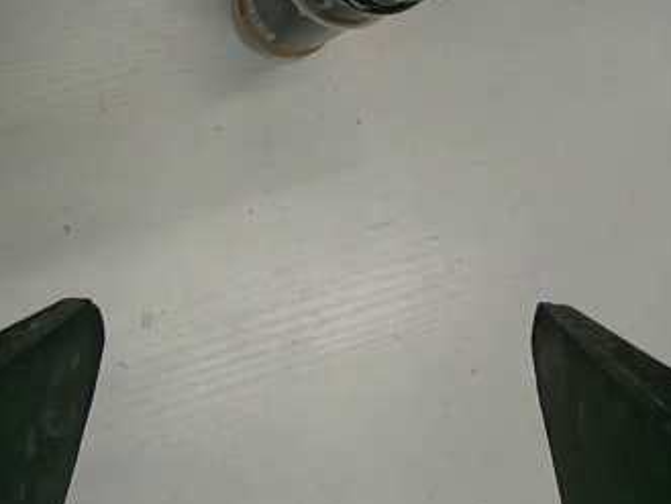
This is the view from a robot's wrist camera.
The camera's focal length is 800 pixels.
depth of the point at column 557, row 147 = 35.8 cm
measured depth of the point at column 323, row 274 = 32.8 cm
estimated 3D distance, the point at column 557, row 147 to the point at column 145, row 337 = 19.7 cm
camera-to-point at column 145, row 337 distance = 30.7 cm
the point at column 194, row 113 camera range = 30.5 cm
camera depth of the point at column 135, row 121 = 29.8 cm
